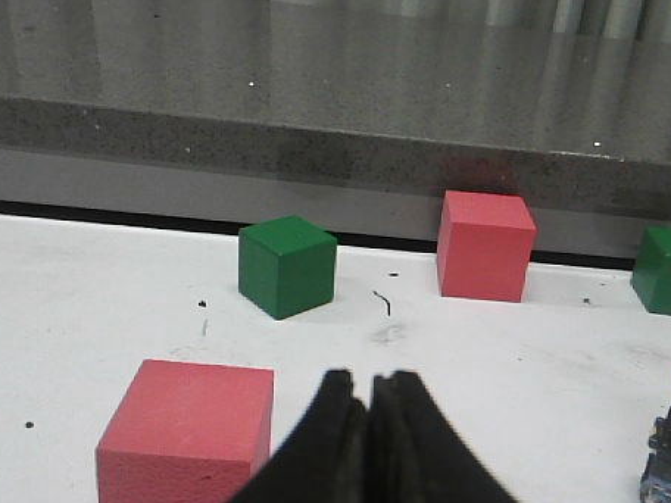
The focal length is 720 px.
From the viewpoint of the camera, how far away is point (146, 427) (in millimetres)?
287

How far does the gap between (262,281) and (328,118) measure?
0.166 m

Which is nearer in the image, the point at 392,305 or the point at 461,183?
the point at 392,305

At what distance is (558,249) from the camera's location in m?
0.579

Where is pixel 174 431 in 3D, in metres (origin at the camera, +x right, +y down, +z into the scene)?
(-0.062, 0.070, 0.285)

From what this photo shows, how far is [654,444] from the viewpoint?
1.097 feet

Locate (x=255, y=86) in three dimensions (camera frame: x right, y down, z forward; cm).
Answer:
(-7.0, -14.6, 64.4)

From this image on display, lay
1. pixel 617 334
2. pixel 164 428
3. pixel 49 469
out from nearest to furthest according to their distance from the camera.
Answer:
pixel 164 428 < pixel 49 469 < pixel 617 334

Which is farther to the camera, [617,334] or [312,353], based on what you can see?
[617,334]

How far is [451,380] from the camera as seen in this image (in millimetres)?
430

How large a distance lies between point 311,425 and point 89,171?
1.709ft

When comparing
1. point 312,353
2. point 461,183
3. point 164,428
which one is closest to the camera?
point 164,428

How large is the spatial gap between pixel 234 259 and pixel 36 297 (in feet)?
0.450

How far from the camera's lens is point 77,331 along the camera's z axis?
45.0 centimetres

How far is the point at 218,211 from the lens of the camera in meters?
0.587

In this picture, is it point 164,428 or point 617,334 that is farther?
point 617,334

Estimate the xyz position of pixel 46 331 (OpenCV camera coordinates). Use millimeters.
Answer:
(-173, 48, 448)

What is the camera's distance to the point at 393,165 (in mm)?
556

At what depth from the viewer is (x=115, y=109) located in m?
0.551

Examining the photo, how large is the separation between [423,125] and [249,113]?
13.7 centimetres

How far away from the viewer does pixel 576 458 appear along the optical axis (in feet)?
1.228

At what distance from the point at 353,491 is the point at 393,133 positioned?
481 mm

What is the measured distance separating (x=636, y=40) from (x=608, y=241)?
0.652 meters
